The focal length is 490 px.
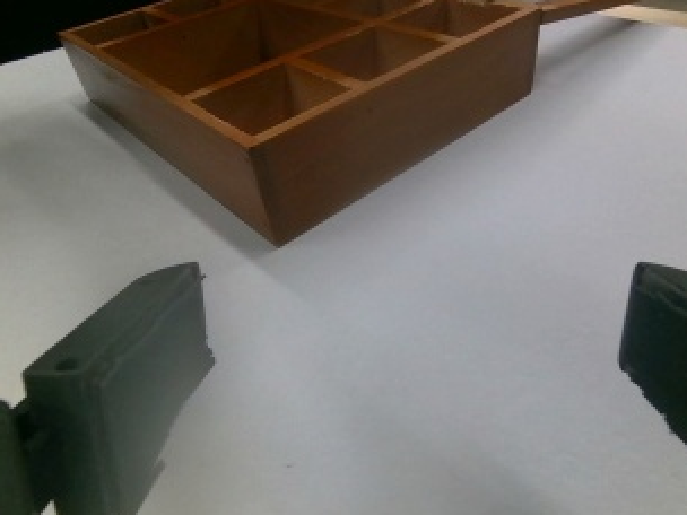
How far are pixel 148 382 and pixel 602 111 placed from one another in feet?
0.915

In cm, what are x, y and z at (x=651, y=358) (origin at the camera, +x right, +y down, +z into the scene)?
(4.8, 1.6, 7.4)

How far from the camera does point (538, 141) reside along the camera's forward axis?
25.3 centimetres

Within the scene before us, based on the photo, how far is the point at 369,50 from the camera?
28.0 centimetres

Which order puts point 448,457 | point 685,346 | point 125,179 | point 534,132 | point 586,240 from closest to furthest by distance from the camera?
point 685,346
point 448,457
point 586,240
point 534,132
point 125,179

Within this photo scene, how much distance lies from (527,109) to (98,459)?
0.280 meters

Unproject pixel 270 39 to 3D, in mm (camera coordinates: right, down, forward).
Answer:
(-54, -162, 364)

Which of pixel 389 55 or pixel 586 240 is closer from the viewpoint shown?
pixel 586 240

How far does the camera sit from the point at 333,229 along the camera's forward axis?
0.734ft

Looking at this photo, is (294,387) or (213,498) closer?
(213,498)

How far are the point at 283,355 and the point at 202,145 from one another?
0.109 m

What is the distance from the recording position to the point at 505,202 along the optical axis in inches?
8.68

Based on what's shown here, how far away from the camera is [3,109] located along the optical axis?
39.8cm

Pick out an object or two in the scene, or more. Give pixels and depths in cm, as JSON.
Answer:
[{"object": "desk", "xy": [520, 186], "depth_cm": 22.7}]

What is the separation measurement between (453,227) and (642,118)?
5.39 inches

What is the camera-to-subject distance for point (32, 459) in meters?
0.062

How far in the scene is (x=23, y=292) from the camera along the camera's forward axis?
0.732 feet

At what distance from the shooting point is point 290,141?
19.5 centimetres
